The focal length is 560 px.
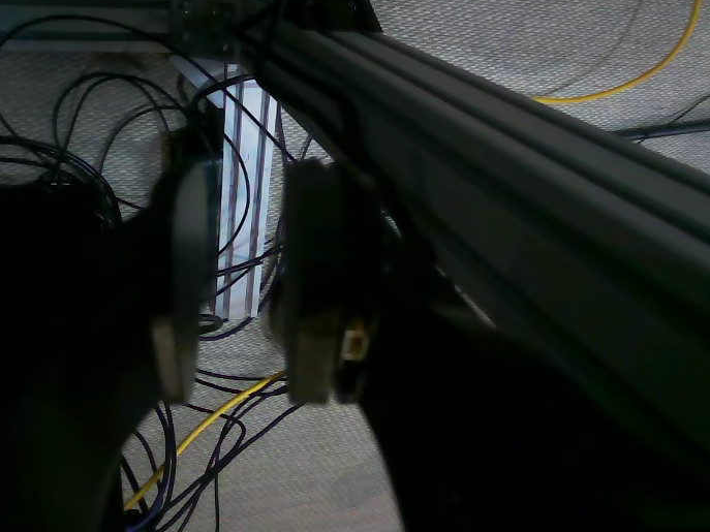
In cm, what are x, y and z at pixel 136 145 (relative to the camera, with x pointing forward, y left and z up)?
(58.0, 23.8, 13.2)

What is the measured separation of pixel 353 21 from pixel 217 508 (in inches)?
33.95

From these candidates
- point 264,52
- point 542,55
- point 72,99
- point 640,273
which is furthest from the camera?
point 542,55

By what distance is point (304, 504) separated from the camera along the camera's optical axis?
3.406 feet

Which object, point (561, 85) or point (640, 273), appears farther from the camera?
point (561, 85)

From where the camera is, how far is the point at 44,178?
0.564m

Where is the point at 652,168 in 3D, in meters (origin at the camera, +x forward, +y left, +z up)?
(0.200, -0.095, 0.032)

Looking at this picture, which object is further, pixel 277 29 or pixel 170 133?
pixel 170 133

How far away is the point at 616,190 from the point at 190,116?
1.585ft

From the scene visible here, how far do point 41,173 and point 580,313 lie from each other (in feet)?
1.851

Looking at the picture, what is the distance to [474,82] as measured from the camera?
0.276 m

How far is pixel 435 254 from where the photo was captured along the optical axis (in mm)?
244

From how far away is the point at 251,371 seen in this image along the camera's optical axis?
815mm

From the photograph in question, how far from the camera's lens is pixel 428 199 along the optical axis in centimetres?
24.5

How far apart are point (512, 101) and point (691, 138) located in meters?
0.806

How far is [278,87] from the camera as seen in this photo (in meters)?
0.350

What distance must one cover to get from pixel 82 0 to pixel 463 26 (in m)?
0.440

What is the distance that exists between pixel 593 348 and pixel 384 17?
1.844 feet

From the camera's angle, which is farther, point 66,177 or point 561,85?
point 561,85

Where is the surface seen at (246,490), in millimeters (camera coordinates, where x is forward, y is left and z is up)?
(967, 189, -383)

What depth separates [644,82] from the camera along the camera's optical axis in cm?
82.7

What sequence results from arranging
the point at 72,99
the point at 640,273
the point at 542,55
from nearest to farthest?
the point at 640,273 → the point at 72,99 → the point at 542,55

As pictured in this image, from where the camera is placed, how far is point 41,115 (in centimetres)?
52.7
